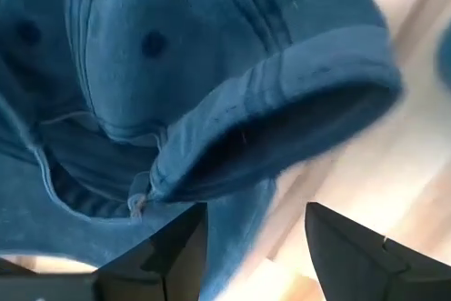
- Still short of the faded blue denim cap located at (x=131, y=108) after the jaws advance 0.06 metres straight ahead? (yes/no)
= No.
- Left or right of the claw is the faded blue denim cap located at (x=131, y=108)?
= left
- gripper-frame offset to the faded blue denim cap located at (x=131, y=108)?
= Left: 0.051 metres, up: 0.036 metres, forward: 0.025 metres.
